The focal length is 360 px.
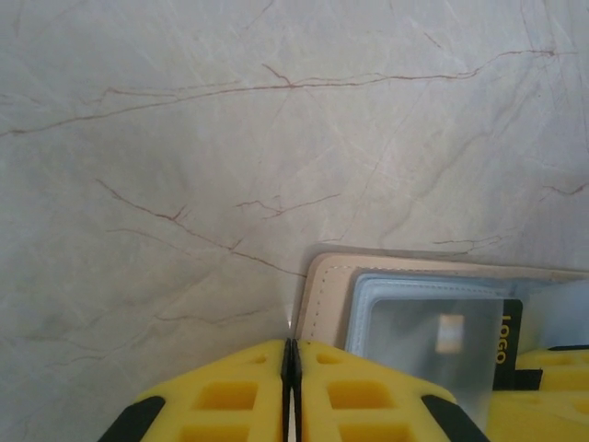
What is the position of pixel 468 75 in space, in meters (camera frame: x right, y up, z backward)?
(0.052, 0.043, -0.104)

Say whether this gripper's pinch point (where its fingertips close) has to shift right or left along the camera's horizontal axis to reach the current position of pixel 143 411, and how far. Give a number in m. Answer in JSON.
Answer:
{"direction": "left", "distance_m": 0.024}

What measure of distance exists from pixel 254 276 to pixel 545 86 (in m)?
0.115

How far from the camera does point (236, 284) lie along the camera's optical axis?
0.085 m

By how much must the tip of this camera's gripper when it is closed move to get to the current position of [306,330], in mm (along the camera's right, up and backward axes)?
(4, 7, 0)

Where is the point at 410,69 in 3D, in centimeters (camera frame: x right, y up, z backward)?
(3.2, 4.1, -9.5)

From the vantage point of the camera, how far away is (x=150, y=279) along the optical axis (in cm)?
7.6

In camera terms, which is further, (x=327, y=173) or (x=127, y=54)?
(x=327, y=173)

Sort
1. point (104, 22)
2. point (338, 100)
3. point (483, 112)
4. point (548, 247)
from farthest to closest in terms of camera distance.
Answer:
point (548, 247)
point (483, 112)
point (338, 100)
point (104, 22)

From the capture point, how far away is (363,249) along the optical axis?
9.9cm

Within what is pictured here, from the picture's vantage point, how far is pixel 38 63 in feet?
0.204

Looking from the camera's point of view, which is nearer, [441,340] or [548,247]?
[441,340]

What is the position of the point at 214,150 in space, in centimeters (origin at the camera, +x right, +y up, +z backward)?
(-1.6, 1.5, -7.8)

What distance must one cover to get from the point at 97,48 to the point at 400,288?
91 millimetres

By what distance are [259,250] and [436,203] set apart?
0.057m

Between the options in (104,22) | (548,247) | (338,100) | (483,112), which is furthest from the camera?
(548,247)

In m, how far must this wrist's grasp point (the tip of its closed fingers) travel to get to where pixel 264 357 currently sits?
0.017

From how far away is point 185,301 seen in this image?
8.0 centimetres

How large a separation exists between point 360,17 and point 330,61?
0.013 metres

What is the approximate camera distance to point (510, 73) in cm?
11.1

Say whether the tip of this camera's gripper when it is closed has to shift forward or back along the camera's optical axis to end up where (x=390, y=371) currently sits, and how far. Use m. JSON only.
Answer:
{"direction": "back", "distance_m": 0.022}

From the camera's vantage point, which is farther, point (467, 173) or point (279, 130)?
point (467, 173)

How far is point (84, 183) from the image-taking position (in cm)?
6.8

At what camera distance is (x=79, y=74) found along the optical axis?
0.213ft

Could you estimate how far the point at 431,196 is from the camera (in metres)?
0.106

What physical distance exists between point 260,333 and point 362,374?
0.029m

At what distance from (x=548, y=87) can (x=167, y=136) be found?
12.4 centimetres
